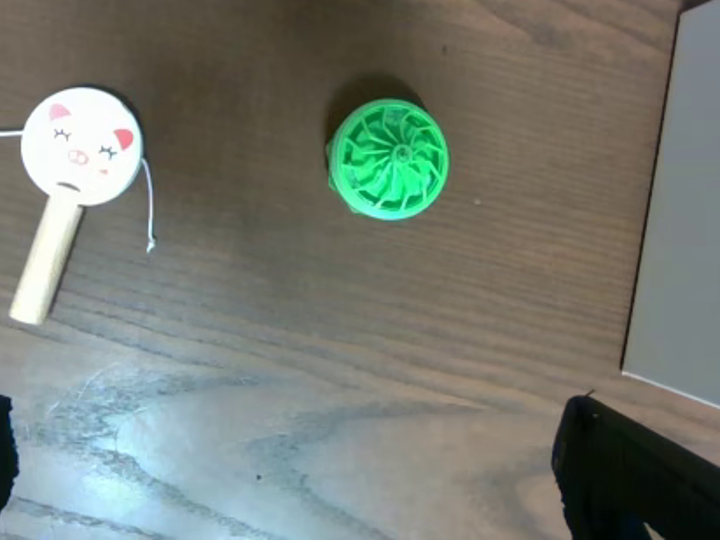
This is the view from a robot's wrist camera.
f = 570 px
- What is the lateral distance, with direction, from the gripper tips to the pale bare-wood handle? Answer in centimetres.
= 9.1 left
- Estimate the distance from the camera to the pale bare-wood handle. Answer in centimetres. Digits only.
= 23.9
